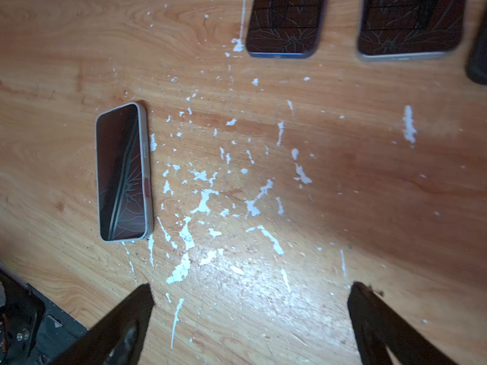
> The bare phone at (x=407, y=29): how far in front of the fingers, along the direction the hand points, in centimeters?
Estimated 13.0 cm.
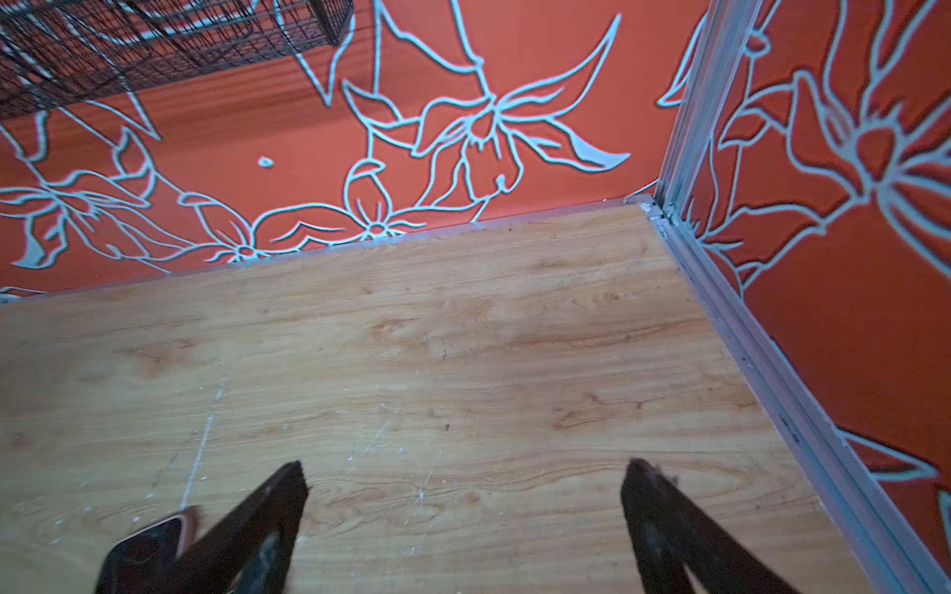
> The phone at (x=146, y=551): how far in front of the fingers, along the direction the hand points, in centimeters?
Estimated 10.4 cm.
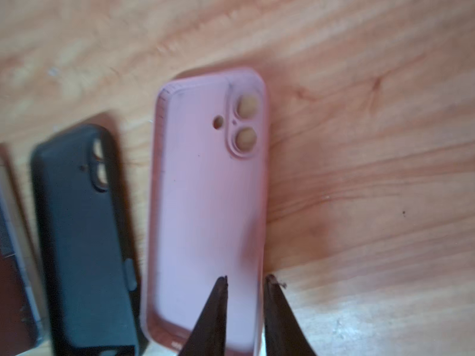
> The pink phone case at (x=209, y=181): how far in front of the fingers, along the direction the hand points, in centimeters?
Estimated 4.6 cm.
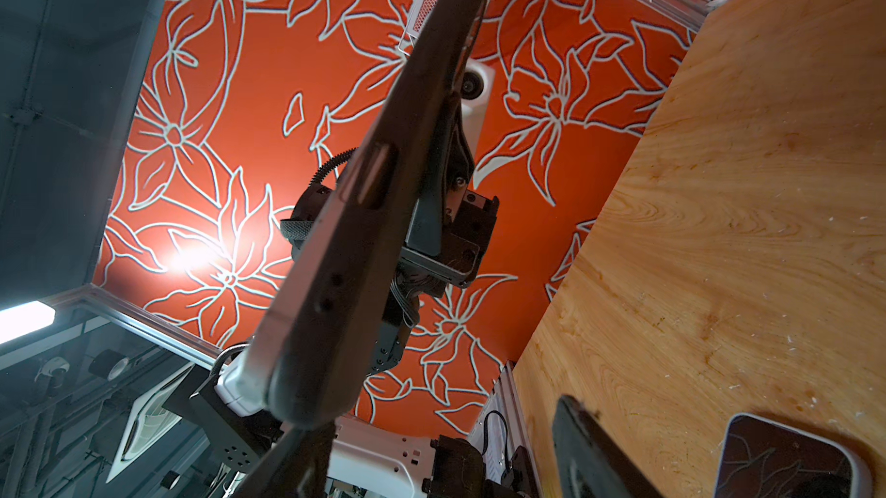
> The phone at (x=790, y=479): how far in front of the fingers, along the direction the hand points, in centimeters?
Estimated 5.1 cm.
